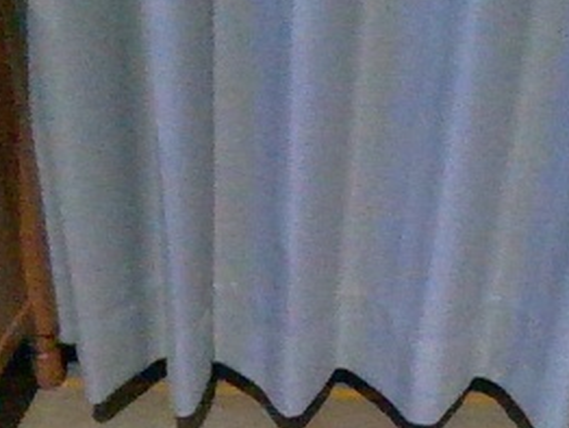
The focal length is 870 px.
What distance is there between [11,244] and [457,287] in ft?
1.453

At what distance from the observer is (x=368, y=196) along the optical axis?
0.870 meters

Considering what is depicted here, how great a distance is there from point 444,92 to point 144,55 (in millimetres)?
282

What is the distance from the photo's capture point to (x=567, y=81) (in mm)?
794

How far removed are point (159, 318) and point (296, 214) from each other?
236 mm

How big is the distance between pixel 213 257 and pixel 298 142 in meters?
0.173

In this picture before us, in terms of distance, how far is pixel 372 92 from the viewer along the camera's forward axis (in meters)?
0.835

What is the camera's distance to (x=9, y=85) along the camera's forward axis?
83.9 cm

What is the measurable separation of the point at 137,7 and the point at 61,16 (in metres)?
0.075

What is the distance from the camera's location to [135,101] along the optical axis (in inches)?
34.21

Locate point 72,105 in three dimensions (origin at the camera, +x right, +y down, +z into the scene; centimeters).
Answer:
(-19.2, -9.6, 81.2)

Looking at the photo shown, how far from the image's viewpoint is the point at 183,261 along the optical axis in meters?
0.879

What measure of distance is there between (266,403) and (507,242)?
1.171 ft

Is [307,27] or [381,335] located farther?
[381,335]

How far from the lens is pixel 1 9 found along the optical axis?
31.98 inches

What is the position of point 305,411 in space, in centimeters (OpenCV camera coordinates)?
(2.4, 23.3, 100.0)

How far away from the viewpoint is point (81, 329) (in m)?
0.923

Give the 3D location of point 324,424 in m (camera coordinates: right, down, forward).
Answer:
(0.047, 0.248, 0.997)

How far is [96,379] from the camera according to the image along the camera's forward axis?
940mm

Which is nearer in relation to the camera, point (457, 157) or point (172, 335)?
point (457, 157)

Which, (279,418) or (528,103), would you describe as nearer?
(528,103)
